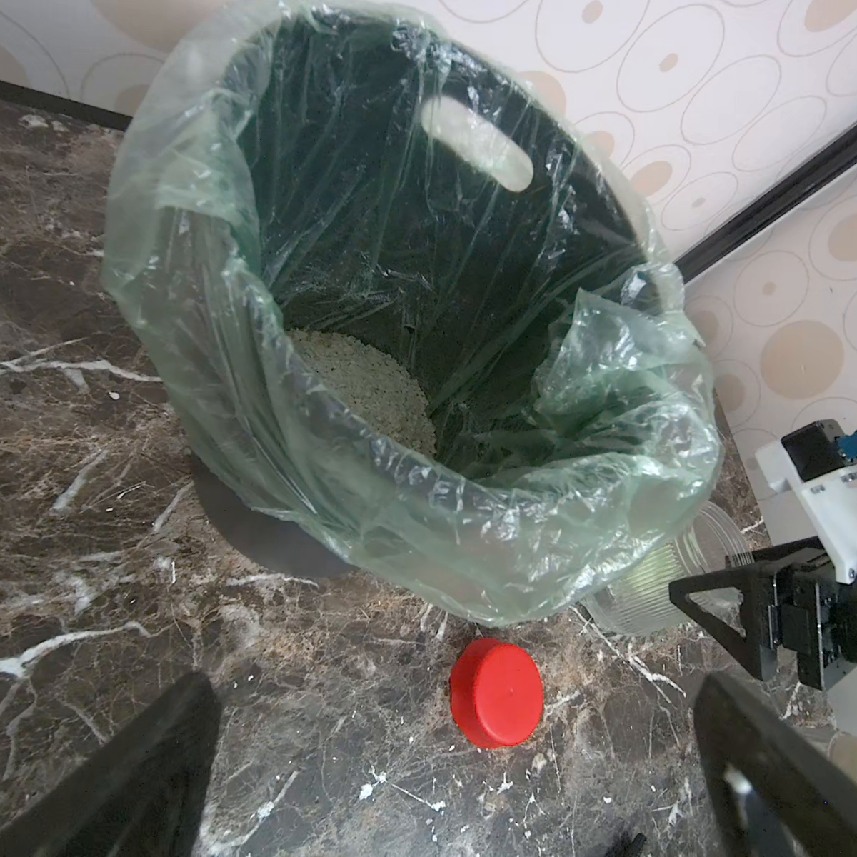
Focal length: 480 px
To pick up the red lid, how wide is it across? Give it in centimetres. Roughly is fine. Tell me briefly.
7 cm

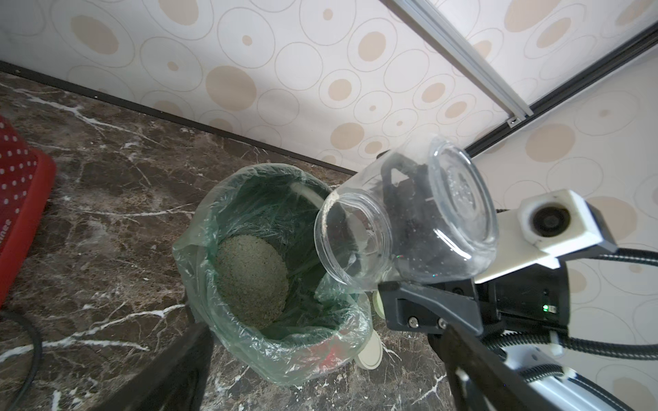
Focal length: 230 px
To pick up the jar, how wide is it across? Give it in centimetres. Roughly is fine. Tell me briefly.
7 cm

